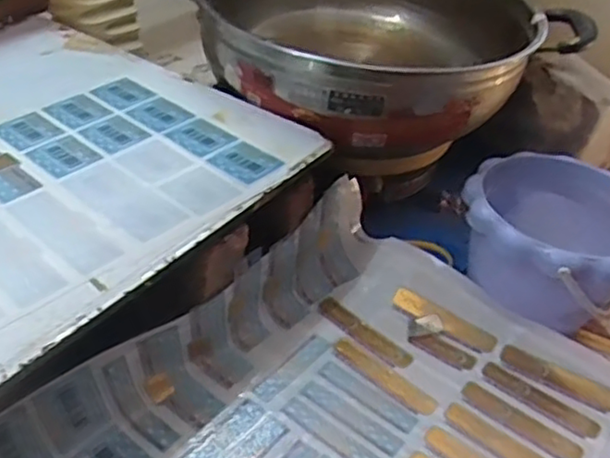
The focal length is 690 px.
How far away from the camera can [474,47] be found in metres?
0.751

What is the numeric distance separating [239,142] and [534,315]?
11.26 inches

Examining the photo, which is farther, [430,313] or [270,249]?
[430,313]

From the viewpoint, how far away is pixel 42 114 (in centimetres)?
57.4

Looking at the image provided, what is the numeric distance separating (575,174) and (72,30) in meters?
0.518

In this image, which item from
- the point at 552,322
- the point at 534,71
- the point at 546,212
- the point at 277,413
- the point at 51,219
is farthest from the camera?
the point at 534,71

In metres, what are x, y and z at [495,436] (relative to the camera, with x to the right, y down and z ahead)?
(0.142, 0.155, 0.526)

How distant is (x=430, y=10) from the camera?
0.767 metres

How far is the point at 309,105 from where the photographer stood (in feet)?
1.895

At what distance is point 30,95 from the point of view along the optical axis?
59.7 cm

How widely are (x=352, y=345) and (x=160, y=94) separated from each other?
11.07 inches

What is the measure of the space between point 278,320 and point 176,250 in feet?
0.558

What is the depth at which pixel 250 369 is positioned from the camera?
552 mm

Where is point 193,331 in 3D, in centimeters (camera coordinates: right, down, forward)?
(-8.5, 7.8, 51.9)

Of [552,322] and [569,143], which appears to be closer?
[552,322]

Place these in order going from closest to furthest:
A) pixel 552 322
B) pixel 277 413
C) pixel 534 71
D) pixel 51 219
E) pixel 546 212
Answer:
1. pixel 51 219
2. pixel 277 413
3. pixel 552 322
4. pixel 546 212
5. pixel 534 71

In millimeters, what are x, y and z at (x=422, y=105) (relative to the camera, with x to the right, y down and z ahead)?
(95, -100, 564)

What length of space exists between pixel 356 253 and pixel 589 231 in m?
0.212

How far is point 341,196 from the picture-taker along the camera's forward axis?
644 millimetres

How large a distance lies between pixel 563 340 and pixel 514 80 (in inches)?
9.18

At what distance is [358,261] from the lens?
656mm

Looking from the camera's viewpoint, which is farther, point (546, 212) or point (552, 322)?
point (546, 212)

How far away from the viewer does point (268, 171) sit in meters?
0.532
